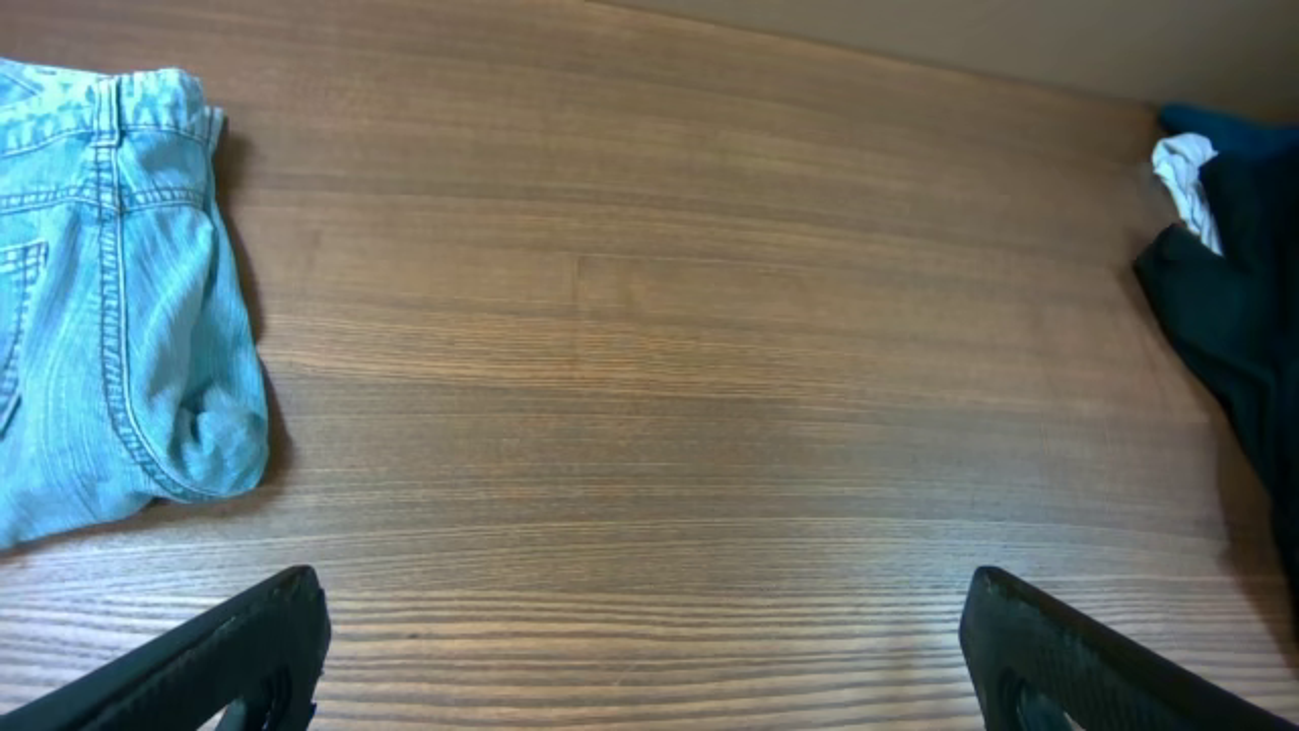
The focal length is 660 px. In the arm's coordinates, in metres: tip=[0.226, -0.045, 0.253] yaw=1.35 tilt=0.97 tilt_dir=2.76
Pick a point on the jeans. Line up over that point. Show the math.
Jeans: pixel (132, 394)
Where the gripper would land: (525, 684)
Gap right in the picture ~ -0.188 m
Gap up in the picture ~ 0.111 m
Picture right, in the arm's axes = (cos(yaw), sin(yaw)) = (cos(1.35), sin(1.35)) = (0.219, 0.976)
Picture up, in the arm's axes = (-sin(yaw), cos(yaw)) = (-0.976, 0.219)
Move = gap right * picture right + gap up * picture up = -0.188 * (0.219, 0.976) + 0.111 * (-0.976, 0.219) = (-0.150, -0.159) m
Goal = tip + move = (0.226, -0.045) + (-0.150, -0.159) = (0.076, -0.204) m
Length of the move = sqrt((-0.150)**2 + (-0.159)**2) = 0.219 m
Lined up before the move (within 0.02 m)? 0.219 >= 0.02, so no
